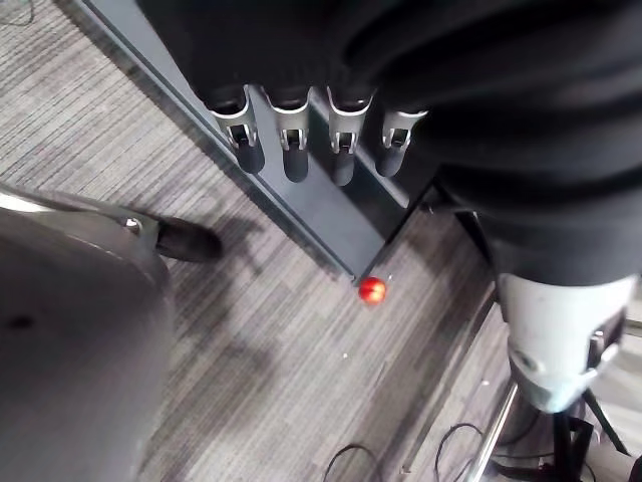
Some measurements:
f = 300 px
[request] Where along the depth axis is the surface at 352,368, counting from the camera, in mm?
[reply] Depth: 743 mm.
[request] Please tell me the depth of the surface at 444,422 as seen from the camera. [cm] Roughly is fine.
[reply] That's 89 cm.
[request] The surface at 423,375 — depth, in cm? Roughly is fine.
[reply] Somewhere near 85 cm.
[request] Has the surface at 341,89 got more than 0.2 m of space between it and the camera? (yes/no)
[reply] no
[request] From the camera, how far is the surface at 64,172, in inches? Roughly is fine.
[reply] The depth is 19 in.
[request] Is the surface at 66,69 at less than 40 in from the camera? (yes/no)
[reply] yes
